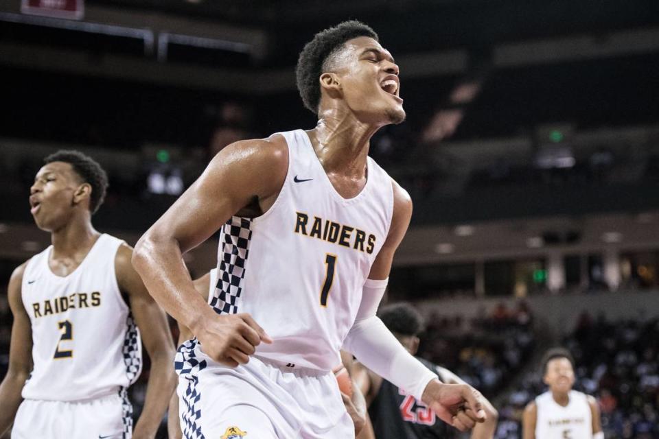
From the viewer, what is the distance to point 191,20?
2769 cm

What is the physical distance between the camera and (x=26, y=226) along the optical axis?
21109mm

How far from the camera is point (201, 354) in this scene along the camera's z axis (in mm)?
2756

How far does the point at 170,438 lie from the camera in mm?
4137

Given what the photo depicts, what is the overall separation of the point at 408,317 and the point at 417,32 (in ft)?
76.1

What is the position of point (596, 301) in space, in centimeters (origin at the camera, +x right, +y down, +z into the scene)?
(707, 217, 2284)

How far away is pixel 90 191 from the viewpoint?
4.51 metres

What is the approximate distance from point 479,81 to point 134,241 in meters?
11.4

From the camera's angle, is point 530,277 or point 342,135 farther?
point 530,277

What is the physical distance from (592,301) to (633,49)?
8.01 metres

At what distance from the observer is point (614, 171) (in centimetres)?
2239

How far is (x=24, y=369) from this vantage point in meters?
4.37

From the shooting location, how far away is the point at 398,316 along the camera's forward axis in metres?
5.62

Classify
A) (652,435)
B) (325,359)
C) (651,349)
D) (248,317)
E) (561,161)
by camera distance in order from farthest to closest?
(561,161) → (651,349) → (652,435) → (325,359) → (248,317)

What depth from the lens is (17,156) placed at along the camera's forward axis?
2405cm

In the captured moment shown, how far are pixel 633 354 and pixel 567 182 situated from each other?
15.4 feet

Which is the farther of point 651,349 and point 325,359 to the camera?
point 651,349

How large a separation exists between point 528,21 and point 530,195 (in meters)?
7.89

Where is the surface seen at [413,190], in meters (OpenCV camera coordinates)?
(2.22, -0.77, 22.81)

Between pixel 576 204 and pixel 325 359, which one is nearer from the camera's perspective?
pixel 325 359

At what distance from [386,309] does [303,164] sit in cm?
309

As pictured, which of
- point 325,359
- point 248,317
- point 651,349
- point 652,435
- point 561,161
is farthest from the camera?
point 561,161

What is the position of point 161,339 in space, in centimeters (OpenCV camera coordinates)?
(-81, 58, 417)
